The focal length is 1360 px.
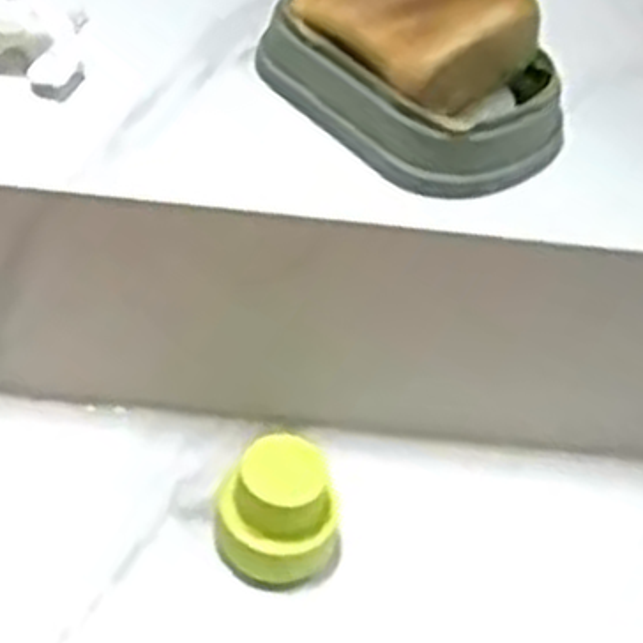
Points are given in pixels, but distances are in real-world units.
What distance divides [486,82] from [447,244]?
7.1 cm

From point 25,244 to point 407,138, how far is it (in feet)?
0.49

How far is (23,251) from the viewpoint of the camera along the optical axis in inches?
19.98

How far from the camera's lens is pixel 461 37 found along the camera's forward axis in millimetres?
507

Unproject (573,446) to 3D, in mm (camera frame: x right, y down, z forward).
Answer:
(108, 53, 601)

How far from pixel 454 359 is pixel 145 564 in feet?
0.48

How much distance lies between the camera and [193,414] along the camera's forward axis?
589mm

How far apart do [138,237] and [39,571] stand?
0.13 m

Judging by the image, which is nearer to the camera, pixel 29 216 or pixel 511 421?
pixel 29 216

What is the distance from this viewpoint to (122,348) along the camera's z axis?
530 millimetres

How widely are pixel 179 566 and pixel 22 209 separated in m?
0.15

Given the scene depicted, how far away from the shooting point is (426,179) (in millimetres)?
517

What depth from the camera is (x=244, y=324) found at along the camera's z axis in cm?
51.9

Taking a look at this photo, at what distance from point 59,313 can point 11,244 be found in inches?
1.29

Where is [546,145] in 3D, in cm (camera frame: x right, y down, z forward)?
(9.2, -7.2, 55.4)

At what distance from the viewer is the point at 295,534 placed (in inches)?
20.34

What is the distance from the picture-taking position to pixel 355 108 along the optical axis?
1.724 ft

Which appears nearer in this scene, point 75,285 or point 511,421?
point 75,285

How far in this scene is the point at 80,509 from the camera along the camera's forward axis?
0.55 m

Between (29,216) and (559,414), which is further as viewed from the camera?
(559,414)

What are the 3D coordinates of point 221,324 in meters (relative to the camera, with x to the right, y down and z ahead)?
(-0.038, 0.001, 0.517)
